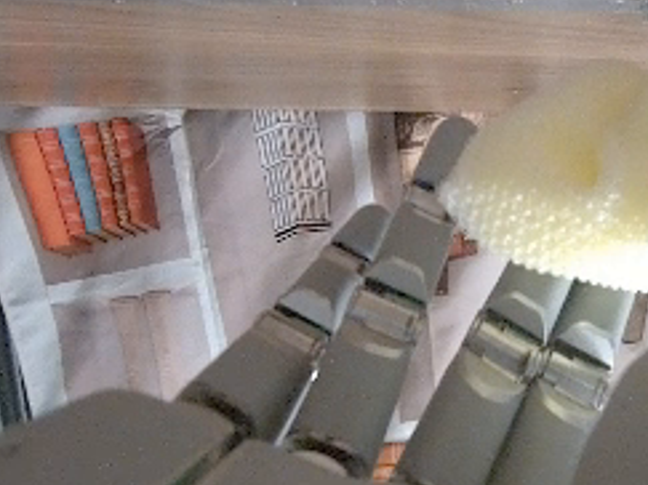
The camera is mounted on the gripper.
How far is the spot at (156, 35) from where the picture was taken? About 0.447 m.
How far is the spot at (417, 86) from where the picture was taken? About 0.518 m.
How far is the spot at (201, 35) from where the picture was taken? About 0.441 m.
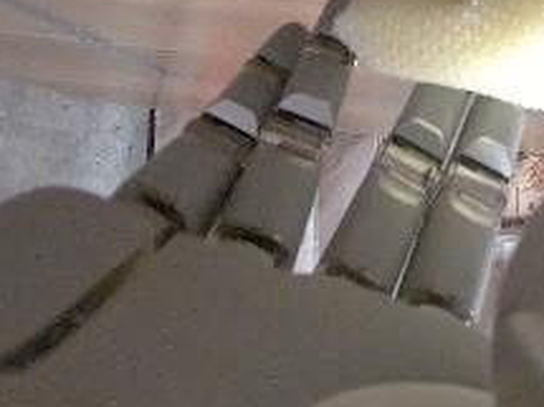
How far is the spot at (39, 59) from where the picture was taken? About 0.429 m.
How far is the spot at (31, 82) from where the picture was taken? About 0.615 m.
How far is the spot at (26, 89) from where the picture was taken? About 0.632 m.
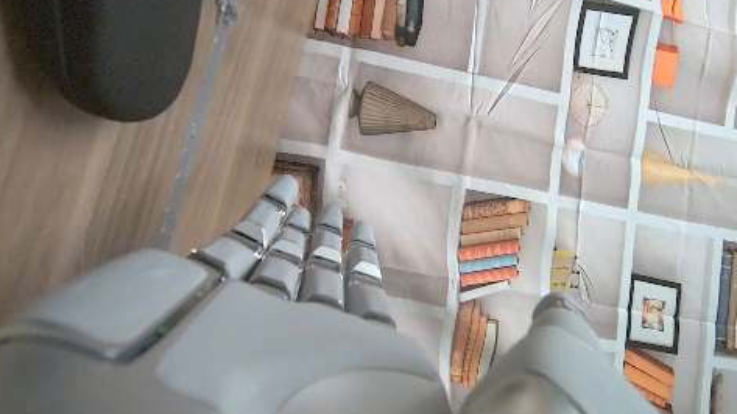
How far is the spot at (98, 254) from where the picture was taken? About 0.166 m.
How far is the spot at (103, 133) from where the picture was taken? About 0.152 m.
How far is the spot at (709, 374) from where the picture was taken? About 0.565 m.
